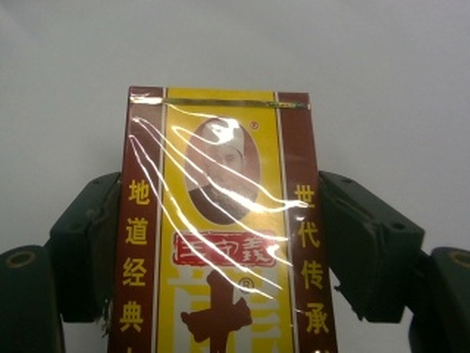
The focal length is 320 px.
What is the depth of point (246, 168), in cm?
8.9
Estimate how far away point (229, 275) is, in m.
0.079
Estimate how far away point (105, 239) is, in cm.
7.5
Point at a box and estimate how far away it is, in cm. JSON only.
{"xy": [222, 271], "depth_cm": 8.0}
